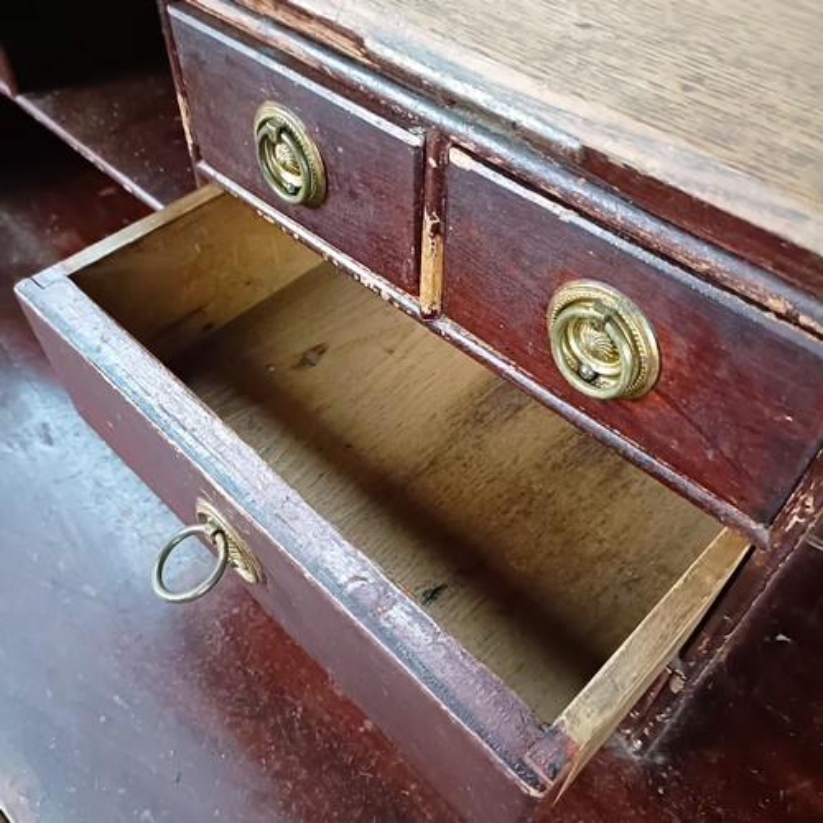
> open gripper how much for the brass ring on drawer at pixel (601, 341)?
39 millimetres
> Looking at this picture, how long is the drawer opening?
265 millimetres
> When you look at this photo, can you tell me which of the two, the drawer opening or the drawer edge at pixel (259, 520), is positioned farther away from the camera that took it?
The drawer opening
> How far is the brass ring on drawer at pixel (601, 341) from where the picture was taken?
406 millimetres
